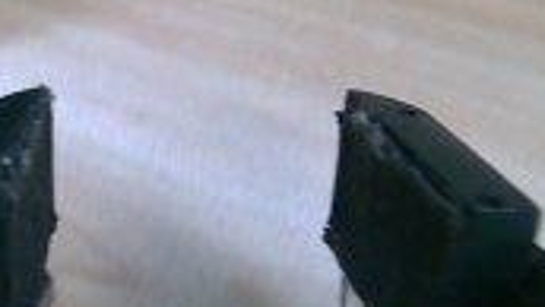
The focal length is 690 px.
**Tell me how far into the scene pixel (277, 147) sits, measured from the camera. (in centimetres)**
~14.3 centimetres

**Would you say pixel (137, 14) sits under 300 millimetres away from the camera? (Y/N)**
Y

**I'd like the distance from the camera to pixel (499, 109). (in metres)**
~0.158 metres

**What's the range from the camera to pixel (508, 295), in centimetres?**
~7.8 centimetres

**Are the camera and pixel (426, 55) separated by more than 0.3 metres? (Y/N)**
N

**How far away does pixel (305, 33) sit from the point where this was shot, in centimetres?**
~15.6 centimetres

